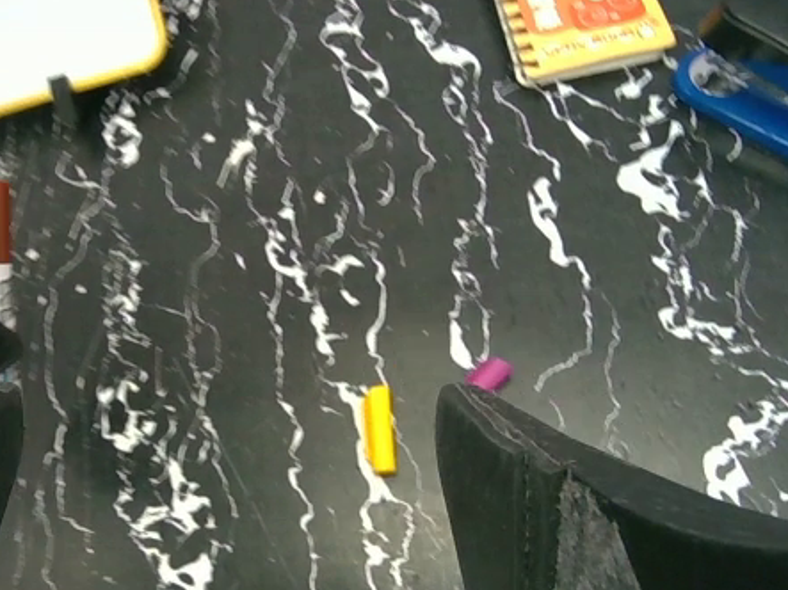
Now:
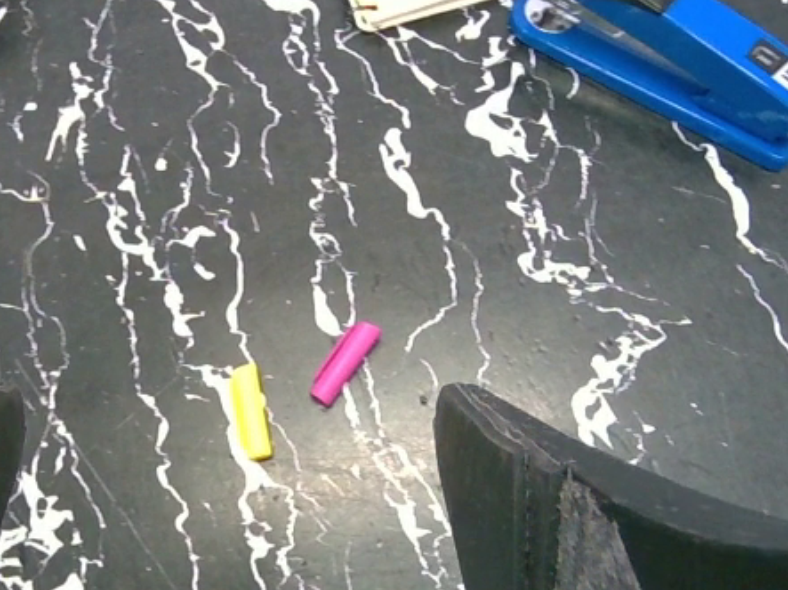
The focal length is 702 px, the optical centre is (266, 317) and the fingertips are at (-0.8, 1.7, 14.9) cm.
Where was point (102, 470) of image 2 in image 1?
[239, 465]
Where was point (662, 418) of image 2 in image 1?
out of view
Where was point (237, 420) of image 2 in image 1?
[367, 435]
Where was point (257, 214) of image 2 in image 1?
[403, 249]
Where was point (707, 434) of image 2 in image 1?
out of view
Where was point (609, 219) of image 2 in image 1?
[761, 283]
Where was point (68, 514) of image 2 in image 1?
[206, 500]
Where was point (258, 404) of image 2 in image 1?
[388, 423]
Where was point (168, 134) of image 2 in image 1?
[328, 170]
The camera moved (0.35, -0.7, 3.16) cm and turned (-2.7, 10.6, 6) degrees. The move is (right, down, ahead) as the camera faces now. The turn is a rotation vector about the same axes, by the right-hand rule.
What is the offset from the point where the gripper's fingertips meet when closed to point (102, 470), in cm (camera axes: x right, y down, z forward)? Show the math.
In image 1: (239, 465)
Lens distortion: small
Corrected for the turn = (239, 465) rotated by (2.7, -10.6, -6) degrees = (122, 443)
Shift in y = 443 - 470 = -27 px
Pixels from centre = 443 - 317 = 126 px
Depth = (focal length * move down - pixels from centre * move ahead) / shift = (702 * (-0.7) - 126 * 3.16) / (-27) = (-491.4 - 398.16) / (-27) = -889.56 / (-27) = 32.9 cm
Right of the camera = (x - centre x) * depth / focal length = (102 - 266) * 32.9 / 702 = -7.7 cm
Down from the camera = (y - centre y) * depth / focal length = (470 - 317) * 32.9 / 702 = 7.2 cm
Offset = (right, down, depth) - fingertips = (-7.7, 7.2, 32.9) - (-0.8, 1.7, 14.9) = (-6.9, 5.5, 18.0) cm
Would closing now pinch that exact spot? no
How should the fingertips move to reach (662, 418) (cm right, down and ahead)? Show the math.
In image 1: out of view, so can't triangulate
Estimated depth: about 29.6 cm
Right of the camera: about 16.9 cm
Down from the camera: about 4.3 cm
Offset = (right, down, depth) - fingertips = (16.9, 4.3, 29.6) - (-0.8, 1.7, 14.9) = (17.7, 2.6, 14.7) cm
Would closing now pinch that exact spot? no
